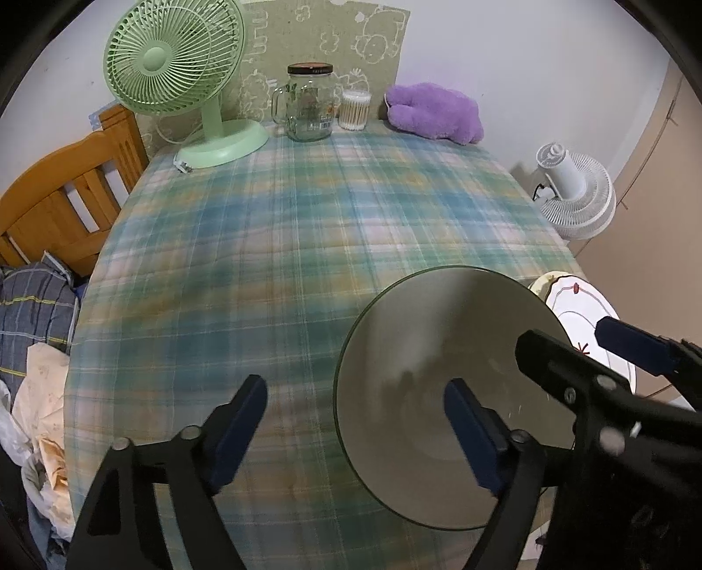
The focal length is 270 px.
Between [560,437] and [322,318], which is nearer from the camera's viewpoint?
[560,437]

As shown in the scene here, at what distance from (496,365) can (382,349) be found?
2.80 inches

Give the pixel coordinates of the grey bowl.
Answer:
(421, 351)

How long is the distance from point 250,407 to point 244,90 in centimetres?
56.4

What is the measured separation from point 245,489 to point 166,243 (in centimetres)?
26.9

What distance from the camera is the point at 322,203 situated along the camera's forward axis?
0.999 feet

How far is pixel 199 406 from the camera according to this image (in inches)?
6.90

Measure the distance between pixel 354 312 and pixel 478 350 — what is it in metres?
0.12

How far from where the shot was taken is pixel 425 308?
0.14 m

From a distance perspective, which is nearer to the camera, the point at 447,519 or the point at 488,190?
the point at 447,519

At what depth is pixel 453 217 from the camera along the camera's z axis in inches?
12.68

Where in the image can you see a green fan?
(176,62)

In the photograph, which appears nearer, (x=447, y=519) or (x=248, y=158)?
(x=447, y=519)

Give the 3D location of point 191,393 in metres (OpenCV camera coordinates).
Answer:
(-0.130, 0.070, 0.179)

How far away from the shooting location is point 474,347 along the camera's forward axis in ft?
0.47

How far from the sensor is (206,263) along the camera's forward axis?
0.24m

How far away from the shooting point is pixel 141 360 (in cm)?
18.3

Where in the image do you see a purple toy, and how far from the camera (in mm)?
[435, 112], 410 mm

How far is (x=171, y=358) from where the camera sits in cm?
19.0

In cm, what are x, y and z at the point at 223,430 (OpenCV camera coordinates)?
(-3.9, 3.7, 6.7)

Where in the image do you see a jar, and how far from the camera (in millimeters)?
(309, 103), 328 millimeters
